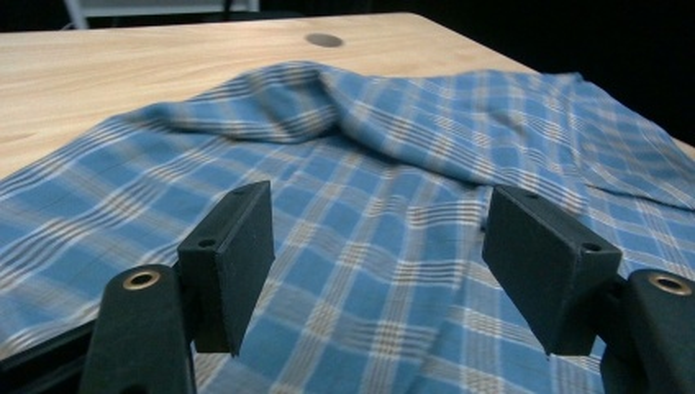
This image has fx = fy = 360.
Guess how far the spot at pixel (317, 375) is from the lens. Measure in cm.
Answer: About 15.7 centimeters.
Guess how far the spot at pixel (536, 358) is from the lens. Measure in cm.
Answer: About 17.8 centimeters.
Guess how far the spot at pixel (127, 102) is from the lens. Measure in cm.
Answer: About 29.3 centimeters.
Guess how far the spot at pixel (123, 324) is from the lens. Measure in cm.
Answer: About 5.7 centimeters.
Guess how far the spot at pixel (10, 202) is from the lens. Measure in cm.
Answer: About 20.1 centimeters.
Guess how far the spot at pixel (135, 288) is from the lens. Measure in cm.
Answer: About 6.6 centimeters.
